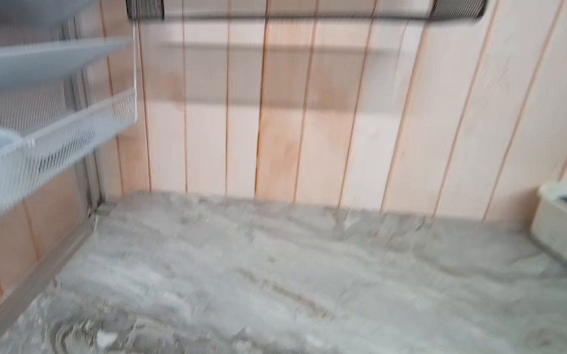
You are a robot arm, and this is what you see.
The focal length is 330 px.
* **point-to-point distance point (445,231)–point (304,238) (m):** 0.206
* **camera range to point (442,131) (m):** 0.522
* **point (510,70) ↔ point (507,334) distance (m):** 0.310
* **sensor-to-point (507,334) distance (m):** 0.364
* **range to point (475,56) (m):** 0.495
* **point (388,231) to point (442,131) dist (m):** 0.150
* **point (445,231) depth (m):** 0.526
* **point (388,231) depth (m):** 0.508
